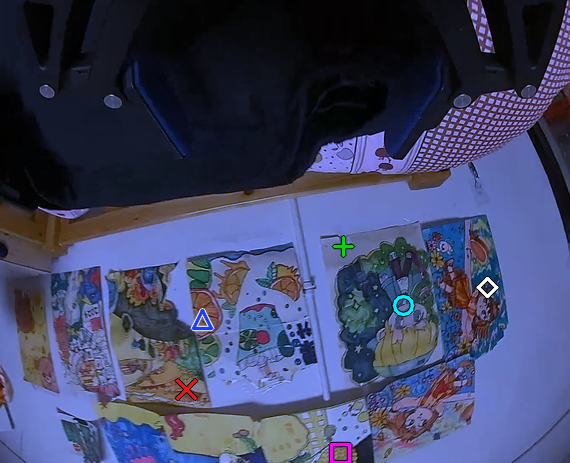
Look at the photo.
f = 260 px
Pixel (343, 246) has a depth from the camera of 23.3 inches.
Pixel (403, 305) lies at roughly 21.7 inches from the camera.
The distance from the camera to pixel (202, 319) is 22.2 inches.
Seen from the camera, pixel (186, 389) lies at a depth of 20.4 inches.
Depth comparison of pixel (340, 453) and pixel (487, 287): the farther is pixel (487, 287).
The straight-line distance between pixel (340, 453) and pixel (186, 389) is 15.7 inches.
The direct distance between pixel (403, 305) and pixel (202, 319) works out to 18.3 inches.
